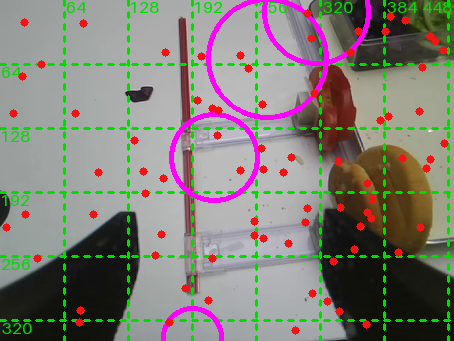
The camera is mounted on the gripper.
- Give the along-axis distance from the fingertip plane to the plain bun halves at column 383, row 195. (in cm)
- 13.9 cm.
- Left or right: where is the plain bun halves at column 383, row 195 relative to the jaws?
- Right.
